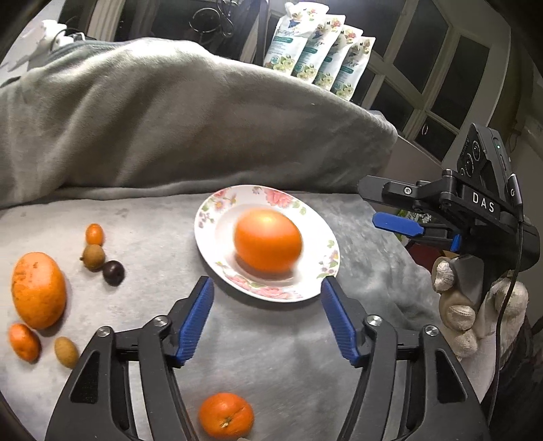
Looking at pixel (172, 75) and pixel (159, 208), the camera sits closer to pixel (172, 75).
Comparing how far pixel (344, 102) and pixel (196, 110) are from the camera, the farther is pixel (344, 102).
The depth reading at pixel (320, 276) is 22.8 centimetres.
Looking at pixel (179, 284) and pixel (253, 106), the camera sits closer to pixel (179, 284).
